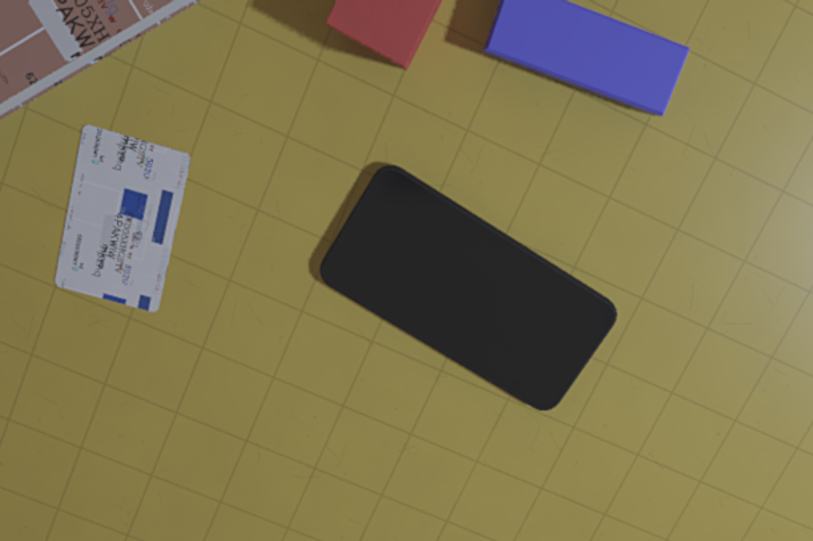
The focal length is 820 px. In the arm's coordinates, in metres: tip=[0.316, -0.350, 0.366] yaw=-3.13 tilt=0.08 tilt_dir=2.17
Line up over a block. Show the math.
Block: pixel (587, 51)
Spot straight below the gripper: (458, 239)
Offset right in the image ≈ 0.061 m
Offset up in the image ≈ 0.091 m
Image right, in the arm's axes = (cos(yaw), sin(yaw)) = (cos(-3.13), sin(-3.13)) = (-1.000, -0.012)
Image up, in the arm's axes = (-sin(yaw), cos(yaw)) = (0.012, -1.000)
Move = offset right × image right + offset up × image up = 0.061 × (-1.000, -0.012) + 0.091 × (0.012, -1.000) = (-0.060, -0.092) m
Target = tip + move = (0.316, -0.350) + (-0.060, -0.092) = (0.256, -0.442) m
Distance to move = √((-0.060)² + (-0.092)²) = 0.110 m
Lined up already (within 0.02 m)? 0.110 ≥ 0.02, so no
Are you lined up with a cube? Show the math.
Cube: pixel (385, 25)
Spot straight below the gripper: (458, 239)
Offset right in the image ≈ -0.033 m
Offset up in the image ≈ 0.101 m
Image right, in the arm's axes = (cos(yaw), sin(yaw)) = (cos(-3.13), sin(-3.13)) = (-1.000, -0.012)
Image up, in the arm's axes = (-sin(yaw), cos(yaw)) = (0.012, -1.000)
Move = offset right × image right + offset up × image up = -0.033 × (-1.000, -0.012) + 0.101 × (0.012, -1.000) = (0.034, -0.101) m
Target = tip + move = (0.316, -0.350) + (0.034, -0.101) = (0.350, -0.451) m
Distance to move = √(0.034² + (-0.101)²) = 0.107 m
Lined up (within 0.02 m)? 0.107 ≥ 0.02, so no
